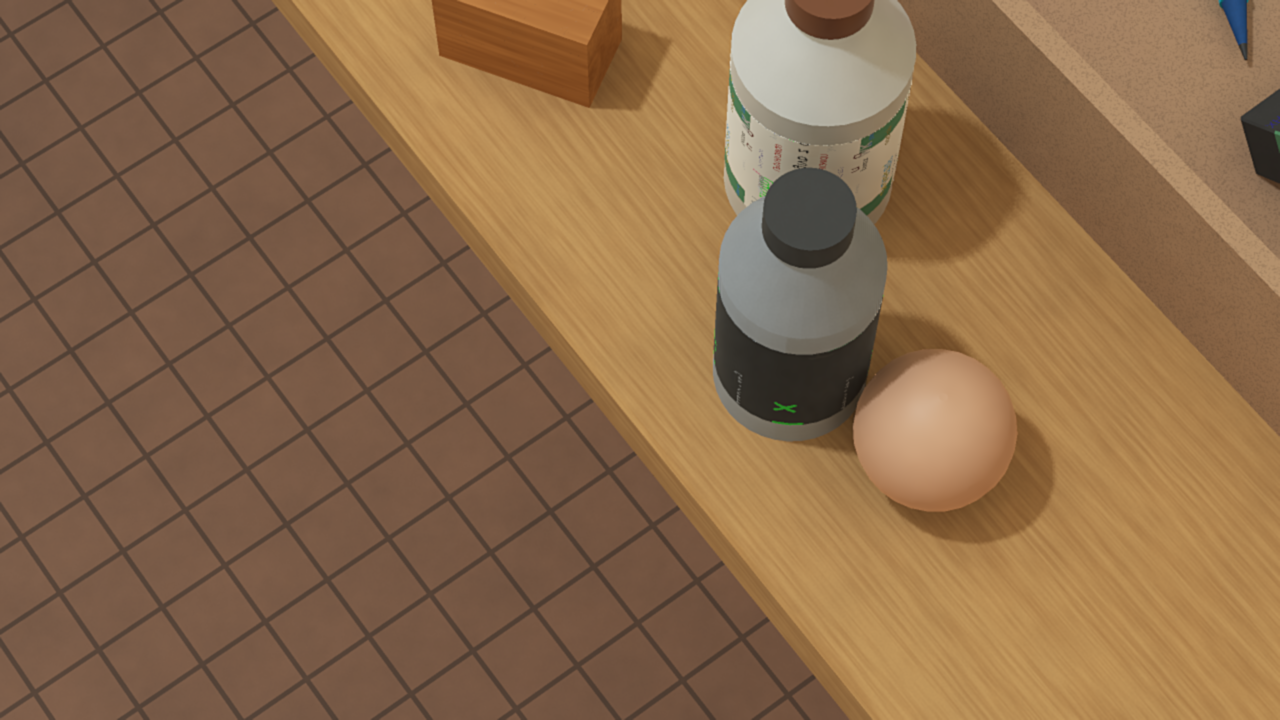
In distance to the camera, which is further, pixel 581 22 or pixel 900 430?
pixel 581 22

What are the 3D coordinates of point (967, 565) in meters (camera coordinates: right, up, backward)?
(0.115, -0.072, -0.902)

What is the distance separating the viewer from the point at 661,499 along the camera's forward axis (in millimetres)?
1845

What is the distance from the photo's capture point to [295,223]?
1939mm

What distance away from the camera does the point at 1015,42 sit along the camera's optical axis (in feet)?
3.002

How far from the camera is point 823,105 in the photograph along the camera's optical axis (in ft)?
2.838

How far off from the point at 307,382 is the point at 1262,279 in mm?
1117

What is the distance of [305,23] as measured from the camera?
39.56 inches

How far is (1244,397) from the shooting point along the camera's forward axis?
3.042ft

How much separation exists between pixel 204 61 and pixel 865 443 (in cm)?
122.2

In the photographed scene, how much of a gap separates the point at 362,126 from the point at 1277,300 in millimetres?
1200

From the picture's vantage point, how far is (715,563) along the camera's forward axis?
1.824m

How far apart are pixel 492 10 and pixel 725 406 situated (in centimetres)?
17.0

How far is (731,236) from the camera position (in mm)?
853

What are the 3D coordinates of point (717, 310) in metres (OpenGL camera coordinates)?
(0.027, 0.017, -0.879)

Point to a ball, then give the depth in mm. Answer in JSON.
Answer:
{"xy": [935, 430], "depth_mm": 864}

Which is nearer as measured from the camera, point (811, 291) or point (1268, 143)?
point (811, 291)

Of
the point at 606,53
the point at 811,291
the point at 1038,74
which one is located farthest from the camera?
the point at 606,53
